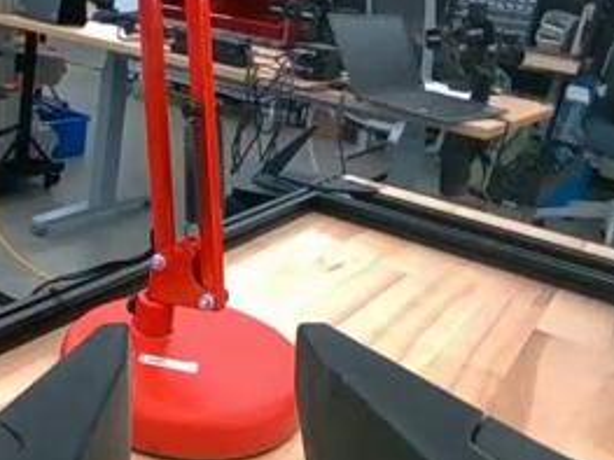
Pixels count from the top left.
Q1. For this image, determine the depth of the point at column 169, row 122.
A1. 16 in

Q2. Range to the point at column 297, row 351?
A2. 4 in

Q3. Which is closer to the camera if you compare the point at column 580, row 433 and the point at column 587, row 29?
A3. The point at column 580, row 433

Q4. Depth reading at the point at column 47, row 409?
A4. 3 in

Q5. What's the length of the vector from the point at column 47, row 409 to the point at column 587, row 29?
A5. 166 in

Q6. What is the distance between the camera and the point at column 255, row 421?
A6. 16 in

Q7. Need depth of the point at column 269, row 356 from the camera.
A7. 18 in

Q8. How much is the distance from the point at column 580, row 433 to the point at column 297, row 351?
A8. 18 in

